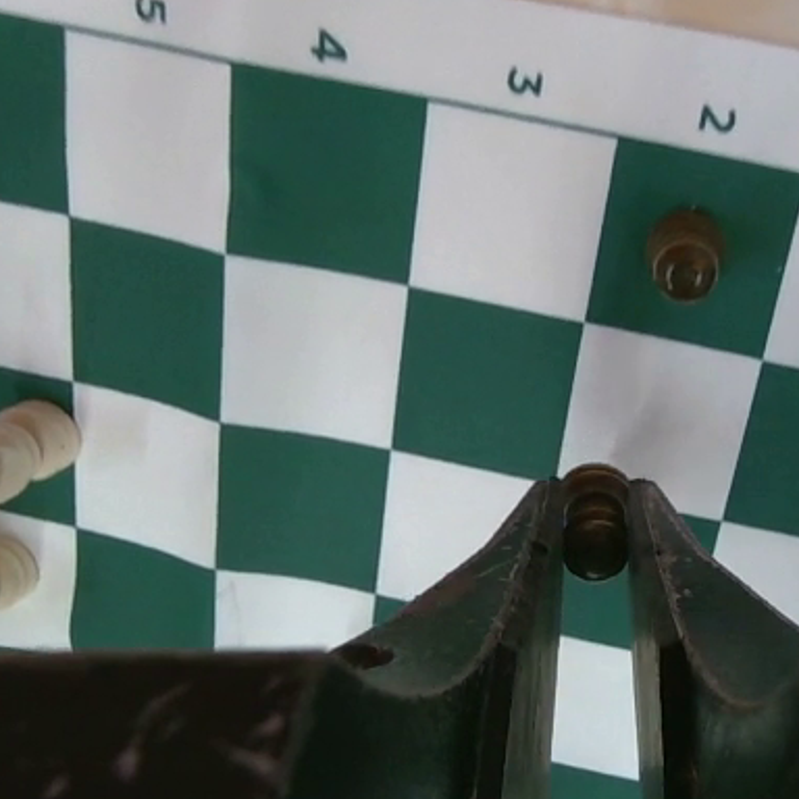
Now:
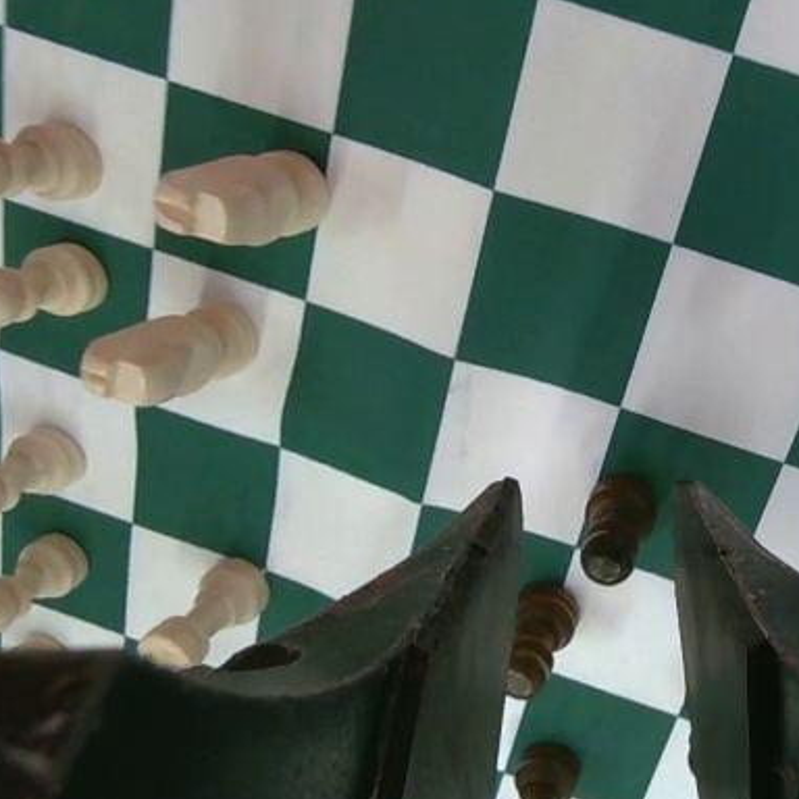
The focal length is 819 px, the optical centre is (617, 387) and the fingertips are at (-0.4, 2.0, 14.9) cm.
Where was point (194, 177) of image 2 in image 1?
out of view
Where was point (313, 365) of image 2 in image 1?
[91, 584]
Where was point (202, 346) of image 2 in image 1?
out of view
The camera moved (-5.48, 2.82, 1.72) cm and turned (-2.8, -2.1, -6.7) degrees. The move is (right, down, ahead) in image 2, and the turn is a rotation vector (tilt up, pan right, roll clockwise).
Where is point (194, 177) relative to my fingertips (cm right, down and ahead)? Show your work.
In image 1: out of view, so can't triangulate
Depth by eye: about 14.0 cm
Right of the camera = (x - centre x) * depth / focal length = (194 - 617) * 14.0 / 819 = -7.2 cm
Down from the camera = (y - centre y) * depth / focal length = (177 - 387) * 14.0 / 819 = -3.6 cm
From the fingertips = (right, down, depth) - fingertips = (-7.2, -3.6, 14.0) - (-0.4, 2.0, 14.9) = (-6.8, -5.6, -0.9) cm
If I closed now, would that point be between the fingertips? no
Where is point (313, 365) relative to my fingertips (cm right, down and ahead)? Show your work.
In image 1: (91, 584)
Lens distortion: small
Corrected for the turn = (91, 584) rotated by (2.8, 2.1, 6.7) degrees = (120, 480)
Shift in x = 120 - 313 = -193 px
Pixels from centre = 120 - 617 = -497 px
Depth = (focal length * move right - pixels from centre * move ahead) / shift = (819 * (-5.48) - (-497) * 1.72) / (-193) = (-4488.12 - (-854.84)) / (-193) = -3633.28 / (-193) = 18.8 cm
Right of the camera = (x - centre x) * depth / focal length = (313 - 617) * 18.8 / 819 = -7.0 cm
Down from the camera = (y - centre y) * depth / focal length = (365 - 387) * 18.8 / 819 = -0.5 cm
From the fingertips = (right, down, depth) - fingertips = (-7.0, -0.5, 18.8) - (-0.4, 2.0, 14.9) = (-6.6, -2.5, 3.9) cm
If I closed now, would that point be between the fingertips? no
